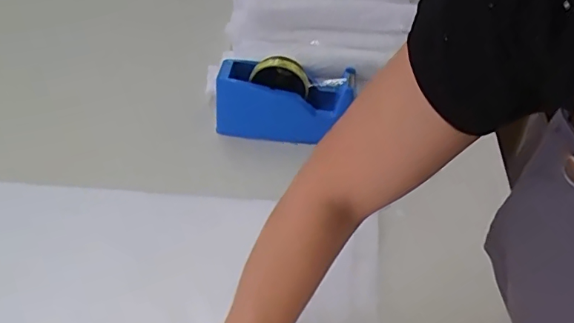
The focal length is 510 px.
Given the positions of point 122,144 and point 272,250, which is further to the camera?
point 122,144

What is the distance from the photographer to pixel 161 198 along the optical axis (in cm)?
70.7

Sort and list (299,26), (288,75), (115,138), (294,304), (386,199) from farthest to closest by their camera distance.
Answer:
(115,138), (299,26), (288,75), (294,304), (386,199)

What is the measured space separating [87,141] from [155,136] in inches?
5.41

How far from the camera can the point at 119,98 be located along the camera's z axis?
1.85 m

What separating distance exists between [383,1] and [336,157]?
1.737ft

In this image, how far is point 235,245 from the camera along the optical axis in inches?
27.32

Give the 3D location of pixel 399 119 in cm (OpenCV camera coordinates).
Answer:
(6.8, -2.5, 31.2)

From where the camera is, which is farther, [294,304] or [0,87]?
[0,87]

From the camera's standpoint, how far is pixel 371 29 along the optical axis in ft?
2.68

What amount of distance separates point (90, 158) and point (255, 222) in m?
0.53

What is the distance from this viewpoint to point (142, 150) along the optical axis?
3.501 feet

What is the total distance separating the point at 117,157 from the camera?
1.07 metres

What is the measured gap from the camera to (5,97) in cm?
122.6

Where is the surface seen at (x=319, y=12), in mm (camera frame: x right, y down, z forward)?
(53, -244, 838)

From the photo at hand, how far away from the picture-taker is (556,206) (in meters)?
0.24

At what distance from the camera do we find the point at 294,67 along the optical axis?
2.392 feet

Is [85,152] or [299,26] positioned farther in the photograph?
[85,152]

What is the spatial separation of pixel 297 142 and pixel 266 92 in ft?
0.30

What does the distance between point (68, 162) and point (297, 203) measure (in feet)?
2.63

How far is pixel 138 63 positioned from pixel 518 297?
1.71 m

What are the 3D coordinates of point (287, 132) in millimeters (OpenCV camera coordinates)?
(1, -44, 776)

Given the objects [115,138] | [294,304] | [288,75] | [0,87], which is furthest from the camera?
[0,87]
